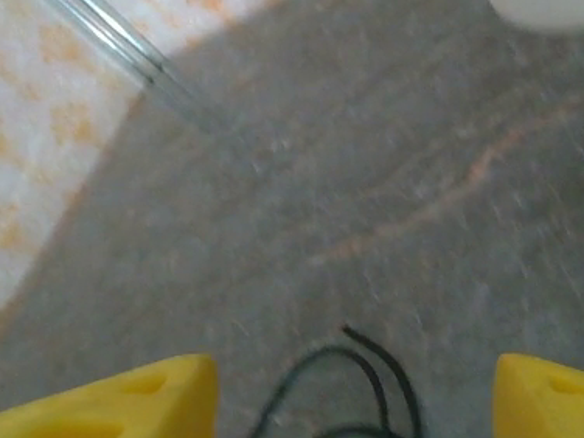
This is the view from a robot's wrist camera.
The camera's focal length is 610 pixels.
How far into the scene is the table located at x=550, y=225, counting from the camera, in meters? ~0.226 m
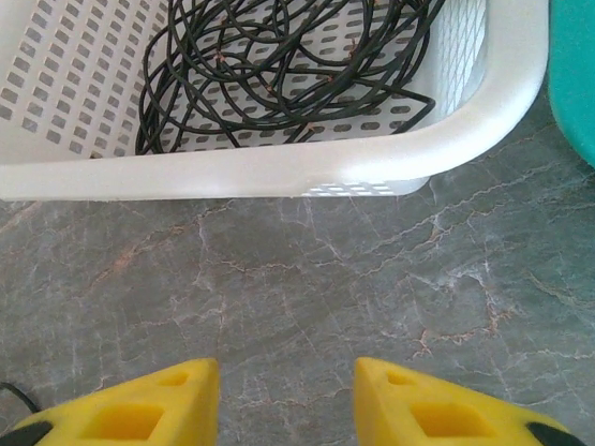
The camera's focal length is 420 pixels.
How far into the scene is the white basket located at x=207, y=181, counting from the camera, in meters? ~0.135 m
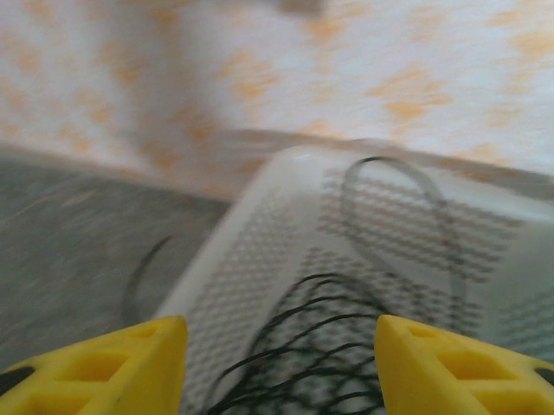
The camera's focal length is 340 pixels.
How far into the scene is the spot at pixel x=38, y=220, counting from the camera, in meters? ~0.431 m
